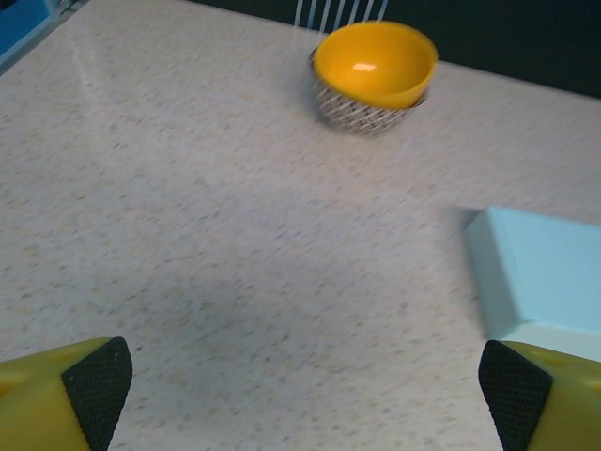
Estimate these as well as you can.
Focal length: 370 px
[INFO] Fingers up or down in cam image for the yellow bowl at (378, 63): up
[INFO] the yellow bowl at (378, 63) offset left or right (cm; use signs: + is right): +7.4
